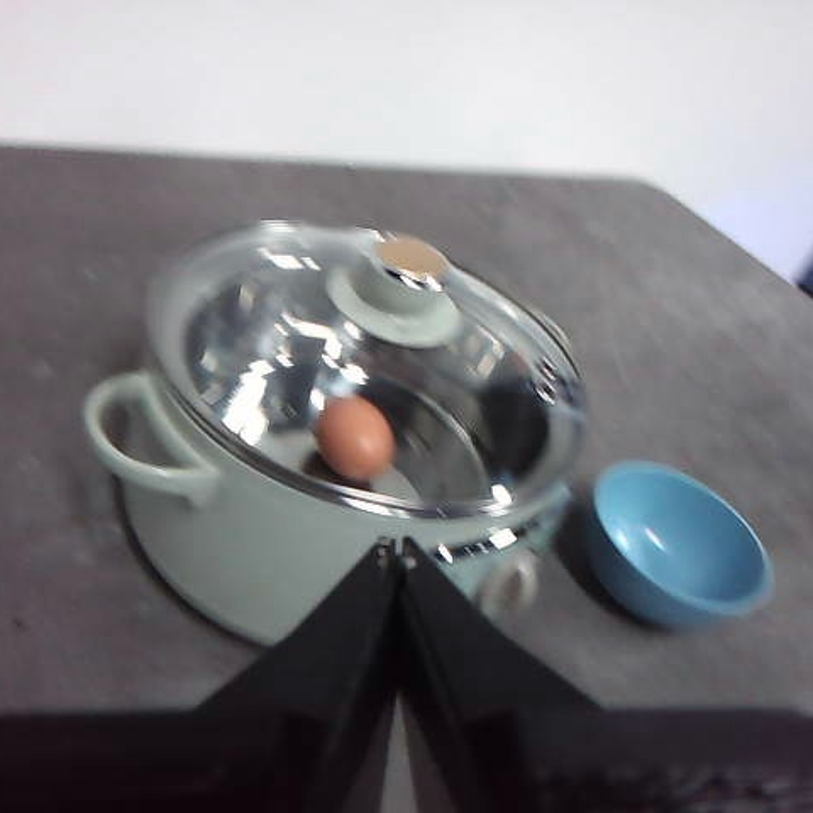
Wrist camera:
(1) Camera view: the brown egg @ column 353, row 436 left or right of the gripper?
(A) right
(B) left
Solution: B
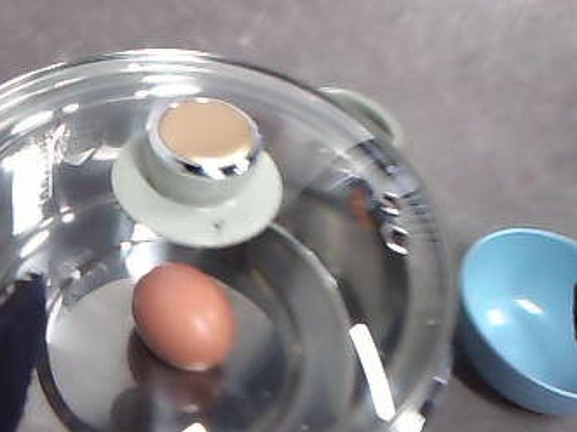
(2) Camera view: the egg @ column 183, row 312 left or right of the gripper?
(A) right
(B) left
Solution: B
